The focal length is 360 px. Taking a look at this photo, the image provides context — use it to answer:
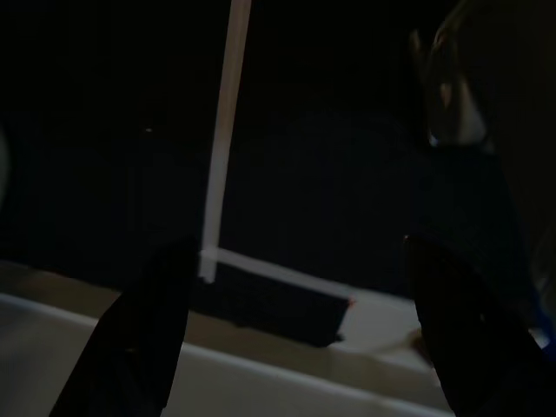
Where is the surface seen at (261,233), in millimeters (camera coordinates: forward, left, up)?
(452, 24, -33)

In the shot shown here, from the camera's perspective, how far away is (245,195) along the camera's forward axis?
1.422 feet

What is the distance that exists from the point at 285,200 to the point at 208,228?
114mm

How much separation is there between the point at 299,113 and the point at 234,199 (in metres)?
0.133

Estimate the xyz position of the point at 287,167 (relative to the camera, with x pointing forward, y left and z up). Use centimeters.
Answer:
(40.6, -0.7, 4.6)

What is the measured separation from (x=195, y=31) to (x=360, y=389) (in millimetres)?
489

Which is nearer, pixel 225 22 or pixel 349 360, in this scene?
pixel 225 22

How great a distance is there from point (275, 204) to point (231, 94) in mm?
137

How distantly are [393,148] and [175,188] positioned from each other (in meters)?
0.265

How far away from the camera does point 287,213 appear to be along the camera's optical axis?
0.432 m

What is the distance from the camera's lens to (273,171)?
41.2cm

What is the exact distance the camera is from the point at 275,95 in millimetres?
373

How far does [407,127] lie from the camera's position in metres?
0.357

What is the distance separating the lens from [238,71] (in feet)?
1.216

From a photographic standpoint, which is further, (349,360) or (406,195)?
(349,360)

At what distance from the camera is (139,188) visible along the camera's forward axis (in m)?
0.455

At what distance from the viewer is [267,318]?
51.3 cm

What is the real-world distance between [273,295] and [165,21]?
357mm

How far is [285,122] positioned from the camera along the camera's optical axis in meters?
0.384

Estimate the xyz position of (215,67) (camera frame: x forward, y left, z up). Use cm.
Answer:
(37.3, 7.0, 14.8)

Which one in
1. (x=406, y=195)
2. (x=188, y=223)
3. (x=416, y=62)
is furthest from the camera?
(x=188, y=223)

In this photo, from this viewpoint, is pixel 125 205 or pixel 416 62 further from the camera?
pixel 125 205

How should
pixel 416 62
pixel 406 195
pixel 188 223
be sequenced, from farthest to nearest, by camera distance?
pixel 188 223
pixel 406 195
pixel 416 62
